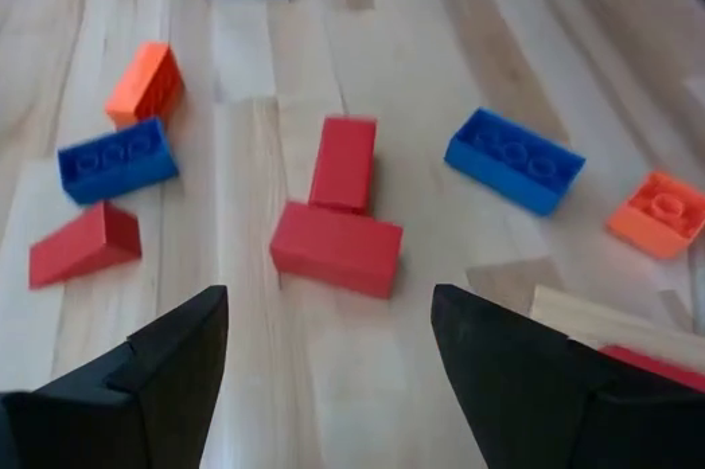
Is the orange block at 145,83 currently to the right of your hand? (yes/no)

No.

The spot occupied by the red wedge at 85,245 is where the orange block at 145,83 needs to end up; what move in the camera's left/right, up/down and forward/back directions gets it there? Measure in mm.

19 to the left; 100 down; 40 back

